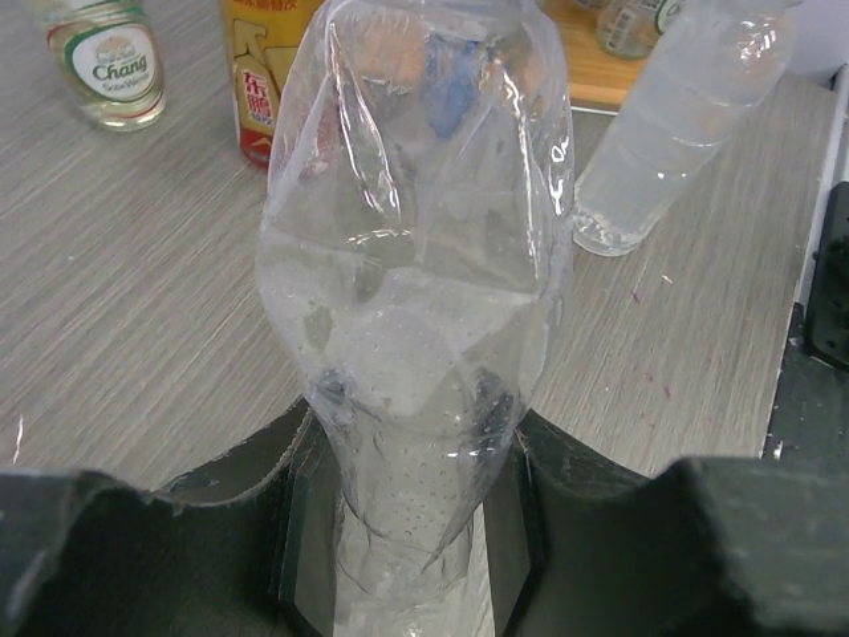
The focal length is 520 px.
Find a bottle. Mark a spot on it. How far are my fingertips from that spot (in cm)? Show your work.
Where the fingertips would meet: pixel (413, 385), depth ≈ 14.9 cm
Bottle: pixel (723, 53), depth ≈ 24.9 cm
Forward = object depth - fingertip depth = 24.9 - 14.9 = 10.0 cm
Right of the fingertips ≈ 14.8 cm
Down from the fingertips ≈ -14.8 cm
Distance = √(forward² + right² + down²) = √(10.0² + 14.8² + (-14.8)²) = 23.2 cm
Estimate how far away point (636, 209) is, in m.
0.34
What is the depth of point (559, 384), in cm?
33.2
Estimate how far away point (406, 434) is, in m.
0.09
